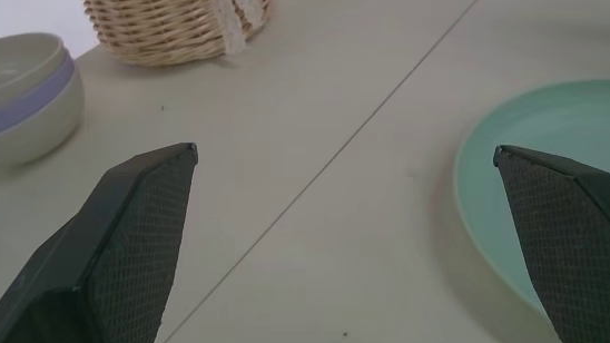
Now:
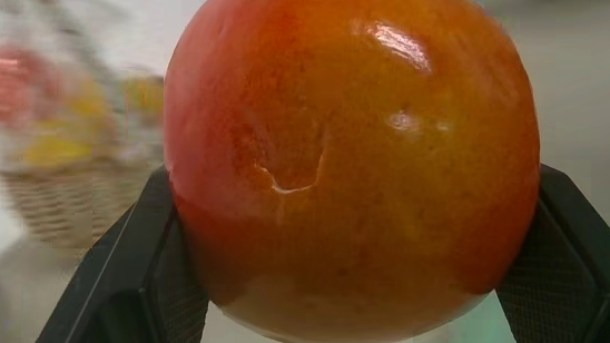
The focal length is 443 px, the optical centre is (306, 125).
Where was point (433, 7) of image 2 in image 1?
moved
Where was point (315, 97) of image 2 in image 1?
out of view
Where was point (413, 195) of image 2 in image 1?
out of view
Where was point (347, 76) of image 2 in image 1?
out of view
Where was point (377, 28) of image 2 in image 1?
out of view
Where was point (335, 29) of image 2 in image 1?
out of view
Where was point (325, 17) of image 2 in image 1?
out of view
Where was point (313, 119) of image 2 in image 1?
out of view
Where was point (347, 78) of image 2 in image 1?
out of view
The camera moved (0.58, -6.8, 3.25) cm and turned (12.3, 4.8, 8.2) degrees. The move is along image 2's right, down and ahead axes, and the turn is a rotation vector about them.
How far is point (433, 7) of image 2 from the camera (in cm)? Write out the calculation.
Same point in image 1: it moved, so can't triangulate
Depth ~ 6.8 cm
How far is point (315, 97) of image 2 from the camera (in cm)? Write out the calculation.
Same point in image 1: out of view, so can't triangulate
Depth ~ 6.0 cm
